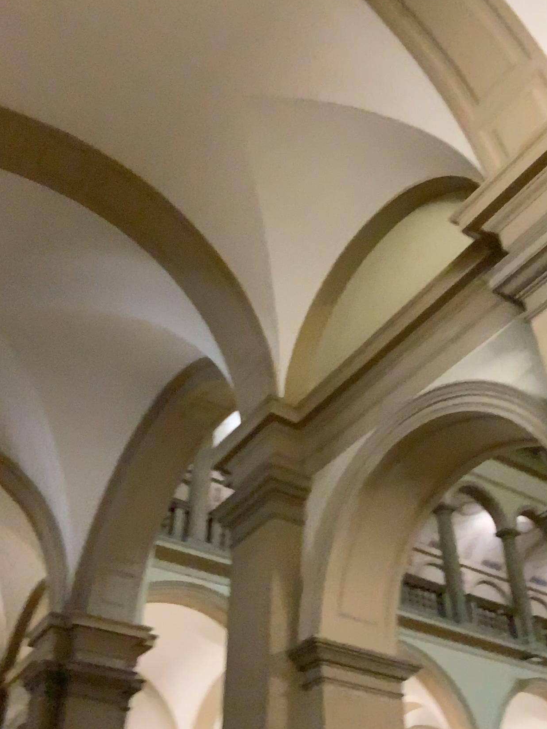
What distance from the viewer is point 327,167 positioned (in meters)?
4.99

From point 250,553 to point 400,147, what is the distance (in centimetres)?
265

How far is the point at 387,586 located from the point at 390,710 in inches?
25.9

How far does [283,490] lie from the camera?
456 cm

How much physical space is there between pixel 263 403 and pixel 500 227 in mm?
2099

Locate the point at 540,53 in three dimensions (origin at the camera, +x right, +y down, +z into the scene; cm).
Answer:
(135, -157, 361)

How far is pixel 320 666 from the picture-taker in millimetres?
3776

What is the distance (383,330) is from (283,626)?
178 cm

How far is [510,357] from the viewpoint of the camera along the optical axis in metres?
3.39

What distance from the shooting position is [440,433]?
390 cm

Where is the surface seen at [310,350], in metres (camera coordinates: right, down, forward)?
(0.26, -0.10, 4.92)

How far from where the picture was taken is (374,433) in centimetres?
410

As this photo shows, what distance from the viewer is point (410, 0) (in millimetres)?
4106

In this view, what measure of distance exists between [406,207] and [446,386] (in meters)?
1.63

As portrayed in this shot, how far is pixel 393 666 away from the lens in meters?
3.90

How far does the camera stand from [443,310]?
13.0 ft

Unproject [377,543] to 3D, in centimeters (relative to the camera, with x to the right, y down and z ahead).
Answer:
(61, 105, 418)
